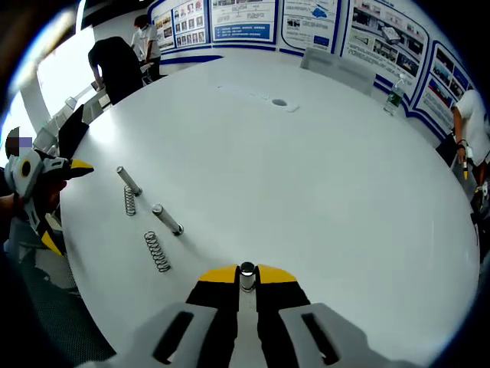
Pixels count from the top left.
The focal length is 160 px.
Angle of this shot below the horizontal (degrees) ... 54
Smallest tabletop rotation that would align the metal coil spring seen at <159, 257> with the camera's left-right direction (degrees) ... 53
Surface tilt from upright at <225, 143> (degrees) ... 90
